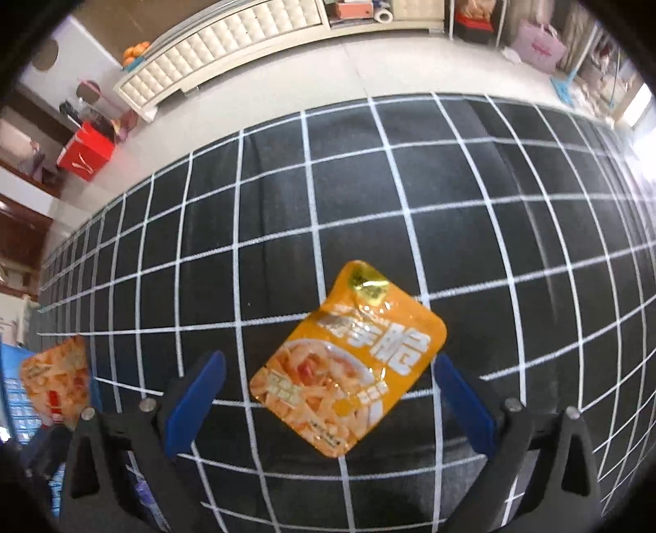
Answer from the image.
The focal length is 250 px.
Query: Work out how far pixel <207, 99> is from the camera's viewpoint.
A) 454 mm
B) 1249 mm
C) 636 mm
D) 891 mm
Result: D
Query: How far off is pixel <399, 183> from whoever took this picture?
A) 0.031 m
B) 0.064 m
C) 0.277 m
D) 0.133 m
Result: D
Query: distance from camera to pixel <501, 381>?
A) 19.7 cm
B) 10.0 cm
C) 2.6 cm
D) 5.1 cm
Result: B
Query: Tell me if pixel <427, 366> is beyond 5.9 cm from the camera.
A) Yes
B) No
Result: A
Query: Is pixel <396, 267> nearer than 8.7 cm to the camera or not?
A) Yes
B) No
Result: B
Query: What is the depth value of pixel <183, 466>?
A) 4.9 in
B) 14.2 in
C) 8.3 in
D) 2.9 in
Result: A
